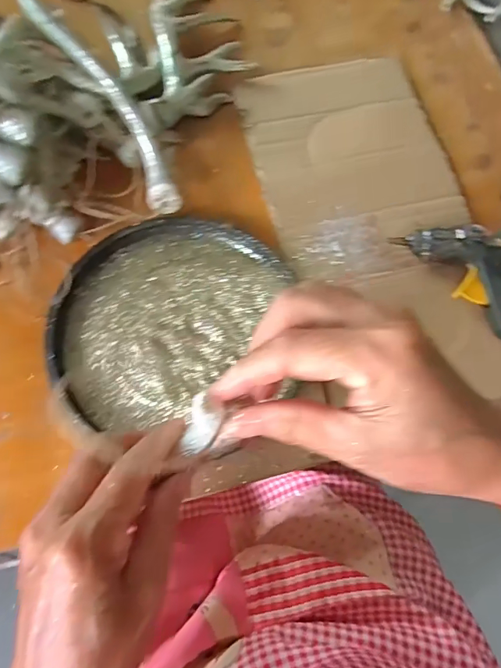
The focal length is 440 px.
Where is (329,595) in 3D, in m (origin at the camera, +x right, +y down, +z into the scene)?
(0.070, 0.230, 0.381)

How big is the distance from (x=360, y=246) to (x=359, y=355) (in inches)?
12.11

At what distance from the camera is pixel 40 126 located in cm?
37.6

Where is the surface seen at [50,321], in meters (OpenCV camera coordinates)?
(-0.179, -0.011, 0.394)

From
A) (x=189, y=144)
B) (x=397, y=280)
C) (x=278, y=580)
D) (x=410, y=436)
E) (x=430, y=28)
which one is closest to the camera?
(x=410, y=436)

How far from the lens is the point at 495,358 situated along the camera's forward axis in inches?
16.29

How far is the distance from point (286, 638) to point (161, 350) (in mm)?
261

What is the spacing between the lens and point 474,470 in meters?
0.180

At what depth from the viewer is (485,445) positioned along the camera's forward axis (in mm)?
178

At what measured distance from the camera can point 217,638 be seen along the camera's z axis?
360 mm

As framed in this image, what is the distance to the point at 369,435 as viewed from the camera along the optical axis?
0.177 m

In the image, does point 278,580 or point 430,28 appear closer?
point 278,580

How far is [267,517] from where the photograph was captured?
0.487m

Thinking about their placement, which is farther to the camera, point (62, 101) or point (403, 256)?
point (403, 256)

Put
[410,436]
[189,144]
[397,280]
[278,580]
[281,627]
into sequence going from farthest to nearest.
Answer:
[189,144] > [397,280] > [278,580] > [281,627] > [410,436]

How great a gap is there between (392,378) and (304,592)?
0.307m

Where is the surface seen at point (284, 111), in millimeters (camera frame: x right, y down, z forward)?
(38, -249, 491)

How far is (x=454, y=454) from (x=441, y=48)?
585 millimetres

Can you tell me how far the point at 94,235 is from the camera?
1.400 ft

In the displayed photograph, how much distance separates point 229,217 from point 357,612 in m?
0.391

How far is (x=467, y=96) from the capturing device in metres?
0.526

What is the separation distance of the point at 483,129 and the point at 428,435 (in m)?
0.484

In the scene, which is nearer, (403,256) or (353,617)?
(353,617)
